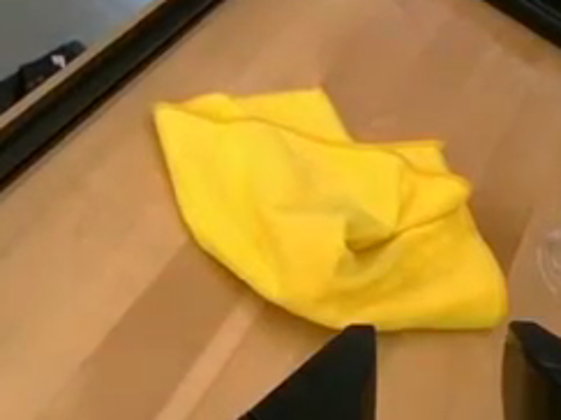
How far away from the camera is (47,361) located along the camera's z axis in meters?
0.396

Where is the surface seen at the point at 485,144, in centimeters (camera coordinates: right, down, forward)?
(16.6, -5.3, 58.7)

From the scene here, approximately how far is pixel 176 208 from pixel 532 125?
0.321 m

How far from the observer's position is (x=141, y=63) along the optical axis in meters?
0.526

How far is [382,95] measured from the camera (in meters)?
0.585

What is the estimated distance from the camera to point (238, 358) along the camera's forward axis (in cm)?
42.4

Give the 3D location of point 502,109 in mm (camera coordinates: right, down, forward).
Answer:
(189, -85, 619)

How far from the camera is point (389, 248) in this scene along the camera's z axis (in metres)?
0.474

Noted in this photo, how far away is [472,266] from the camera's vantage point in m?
0.482

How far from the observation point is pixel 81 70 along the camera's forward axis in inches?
19.34

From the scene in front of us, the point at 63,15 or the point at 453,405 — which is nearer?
the point at 453,405

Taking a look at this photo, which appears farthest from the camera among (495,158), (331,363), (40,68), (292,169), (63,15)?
(63,15)

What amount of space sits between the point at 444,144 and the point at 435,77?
75mm

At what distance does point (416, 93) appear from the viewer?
23.59 inches

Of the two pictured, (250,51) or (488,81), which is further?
(488,81)

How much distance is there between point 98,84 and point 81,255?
122 millimetres

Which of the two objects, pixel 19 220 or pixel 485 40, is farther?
pixel 485 40

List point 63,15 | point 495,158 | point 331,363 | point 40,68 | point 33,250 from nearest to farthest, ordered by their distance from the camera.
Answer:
point 331,363 → point 33,250 → point 495,158 → point 40,68 → point 63,15

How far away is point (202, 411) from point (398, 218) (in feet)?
0.590

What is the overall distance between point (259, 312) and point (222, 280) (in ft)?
0.097

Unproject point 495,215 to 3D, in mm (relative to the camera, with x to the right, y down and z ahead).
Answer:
(161, 4, 544)

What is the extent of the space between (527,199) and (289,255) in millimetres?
234

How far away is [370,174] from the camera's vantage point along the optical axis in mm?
500
